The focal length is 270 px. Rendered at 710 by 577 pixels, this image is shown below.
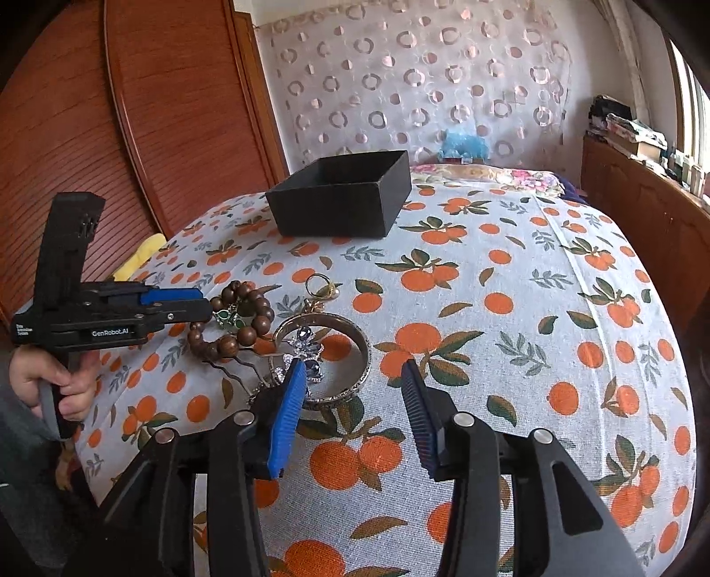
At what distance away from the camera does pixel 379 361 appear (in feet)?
0.513

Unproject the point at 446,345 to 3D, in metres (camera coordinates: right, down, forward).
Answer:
(0.055, 0.027, 0.155)

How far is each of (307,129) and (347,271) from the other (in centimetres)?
226.1

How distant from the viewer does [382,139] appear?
1.852 m

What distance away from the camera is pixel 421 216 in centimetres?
27.6

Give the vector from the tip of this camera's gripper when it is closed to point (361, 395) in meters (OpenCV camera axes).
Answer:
(0.003, 0.016, 0.013)

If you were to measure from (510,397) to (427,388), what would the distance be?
0.223 feet

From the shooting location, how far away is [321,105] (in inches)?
70.17

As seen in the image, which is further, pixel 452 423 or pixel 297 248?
pixel 297 248

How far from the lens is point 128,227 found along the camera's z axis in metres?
0.691

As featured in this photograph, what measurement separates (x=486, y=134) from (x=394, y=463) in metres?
2.149

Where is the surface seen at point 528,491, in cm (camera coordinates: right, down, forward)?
(4.6, 5.0, 4.7)

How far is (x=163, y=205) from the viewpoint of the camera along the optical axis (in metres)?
0.789

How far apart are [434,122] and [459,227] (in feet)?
6.323

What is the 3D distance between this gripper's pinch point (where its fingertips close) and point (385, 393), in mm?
24

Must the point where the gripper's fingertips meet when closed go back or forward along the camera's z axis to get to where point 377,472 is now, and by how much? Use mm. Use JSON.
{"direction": "back", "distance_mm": 20}

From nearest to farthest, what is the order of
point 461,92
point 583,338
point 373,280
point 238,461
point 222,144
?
point 238,461
point 583,338
point 373,280
point 222,144
point 461,92

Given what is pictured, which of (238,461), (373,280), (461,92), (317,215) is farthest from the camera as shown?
(461,92)

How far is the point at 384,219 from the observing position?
24.0 centimetres

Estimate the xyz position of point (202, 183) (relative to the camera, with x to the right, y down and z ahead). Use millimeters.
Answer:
(-634, -486, 944)

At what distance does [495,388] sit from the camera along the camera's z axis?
12.7cm

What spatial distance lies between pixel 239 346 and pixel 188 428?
71 mm

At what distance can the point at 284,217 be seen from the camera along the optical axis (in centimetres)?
28.0

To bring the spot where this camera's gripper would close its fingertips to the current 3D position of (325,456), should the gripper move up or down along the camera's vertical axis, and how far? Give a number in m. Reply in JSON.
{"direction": "down", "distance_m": 0.041}

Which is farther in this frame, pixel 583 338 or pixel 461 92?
pixel 461 92

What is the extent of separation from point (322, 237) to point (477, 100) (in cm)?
198.2

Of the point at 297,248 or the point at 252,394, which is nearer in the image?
the point at 252,394
